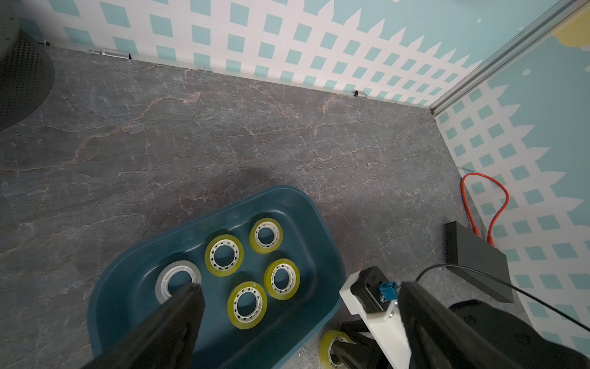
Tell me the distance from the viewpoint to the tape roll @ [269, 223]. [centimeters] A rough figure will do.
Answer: 31 centimeters
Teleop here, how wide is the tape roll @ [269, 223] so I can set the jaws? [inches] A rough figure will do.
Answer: 2 inches
